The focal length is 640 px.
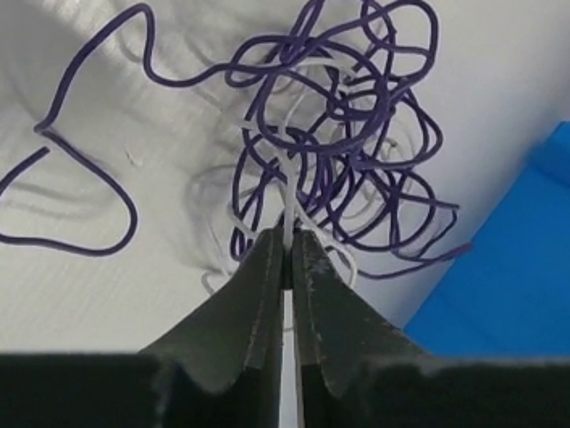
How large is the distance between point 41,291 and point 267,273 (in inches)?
3.87

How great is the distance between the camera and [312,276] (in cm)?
11.0

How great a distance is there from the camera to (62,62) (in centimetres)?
15.0

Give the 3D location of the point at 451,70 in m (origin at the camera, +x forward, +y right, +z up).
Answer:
(0.244, 0.065, 0.056)

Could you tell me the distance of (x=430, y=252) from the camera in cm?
31.1

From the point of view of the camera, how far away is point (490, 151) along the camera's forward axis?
29.5cm

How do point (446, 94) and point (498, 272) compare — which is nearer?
point (446, 94)

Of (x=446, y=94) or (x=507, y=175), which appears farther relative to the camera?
(x=507, y=175)

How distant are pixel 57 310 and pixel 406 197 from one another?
0.146 m

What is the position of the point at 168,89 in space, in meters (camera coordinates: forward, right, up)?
(0.172, -0.032, 0.034)

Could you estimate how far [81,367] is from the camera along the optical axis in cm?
3.4

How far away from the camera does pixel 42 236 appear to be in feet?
0.570

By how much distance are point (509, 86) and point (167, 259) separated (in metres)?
0.169

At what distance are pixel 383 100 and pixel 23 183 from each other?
0.108m

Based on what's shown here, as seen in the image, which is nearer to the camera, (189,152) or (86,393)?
(86,393)

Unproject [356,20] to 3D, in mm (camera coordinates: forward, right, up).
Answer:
(188, 22, 59)

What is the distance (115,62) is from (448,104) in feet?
0.477

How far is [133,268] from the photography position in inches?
7.86

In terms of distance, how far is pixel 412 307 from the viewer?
0.328 metres

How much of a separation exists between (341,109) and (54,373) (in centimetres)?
18.3

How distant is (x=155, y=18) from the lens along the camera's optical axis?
159 mm

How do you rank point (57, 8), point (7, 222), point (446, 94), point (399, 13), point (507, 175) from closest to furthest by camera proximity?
point (57, 8) < point (7, 222) < point (399, 13) < point (446, 94) < point (507, 175)

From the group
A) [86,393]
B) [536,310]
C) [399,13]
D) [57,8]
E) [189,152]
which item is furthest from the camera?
[536,310]
